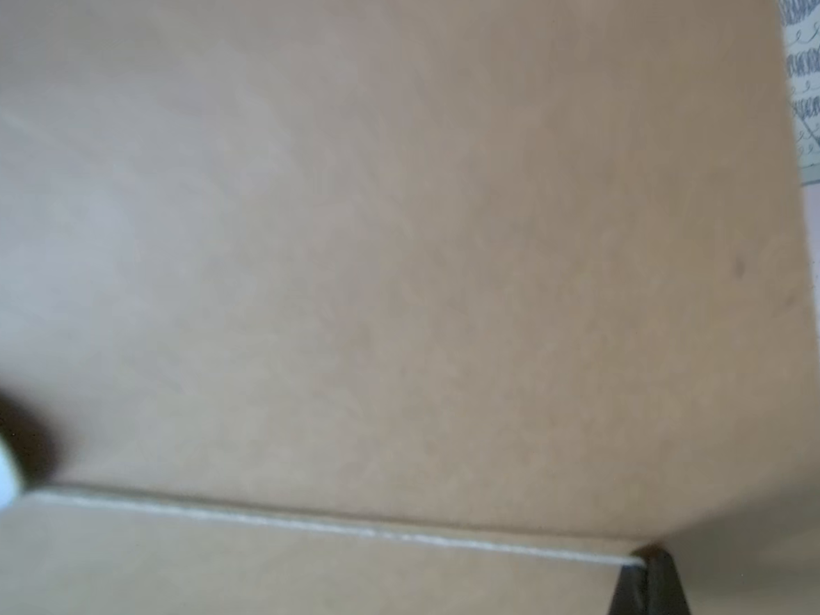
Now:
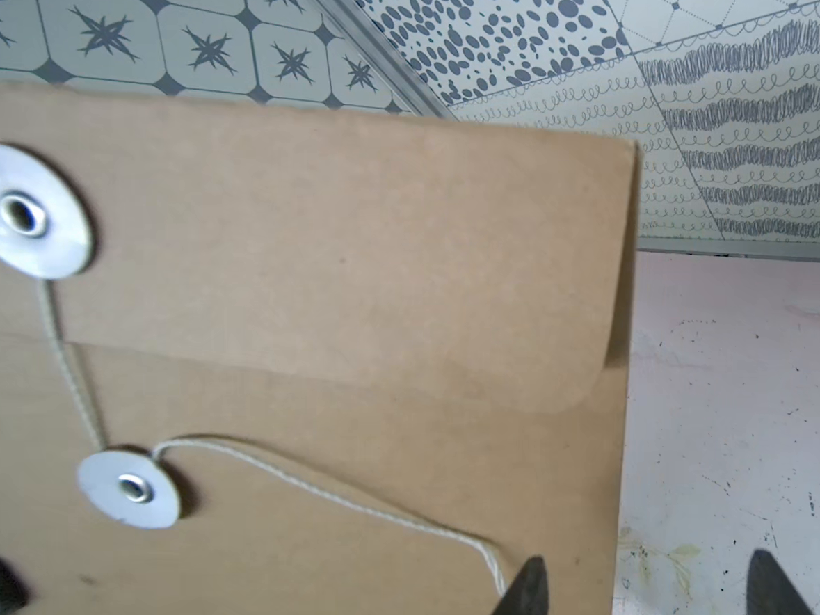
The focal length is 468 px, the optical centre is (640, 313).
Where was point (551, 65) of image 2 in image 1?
hidden
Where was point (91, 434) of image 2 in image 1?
moved
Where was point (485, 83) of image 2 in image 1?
hidden
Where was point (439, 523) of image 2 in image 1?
moved
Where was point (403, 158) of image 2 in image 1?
moved
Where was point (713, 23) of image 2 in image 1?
out of view
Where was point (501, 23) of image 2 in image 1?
out of view
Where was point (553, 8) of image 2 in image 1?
out of view
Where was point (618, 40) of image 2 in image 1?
out of view
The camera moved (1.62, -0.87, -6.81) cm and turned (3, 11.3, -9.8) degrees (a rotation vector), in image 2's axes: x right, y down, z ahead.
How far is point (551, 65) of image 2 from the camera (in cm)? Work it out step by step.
In image 1: hidden, so can't triangulate
Estimated depth: about 55.1 cm
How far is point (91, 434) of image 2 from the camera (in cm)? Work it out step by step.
In image 1: it moved, so can't triangulate
Estimated depth: about 10.9 cm
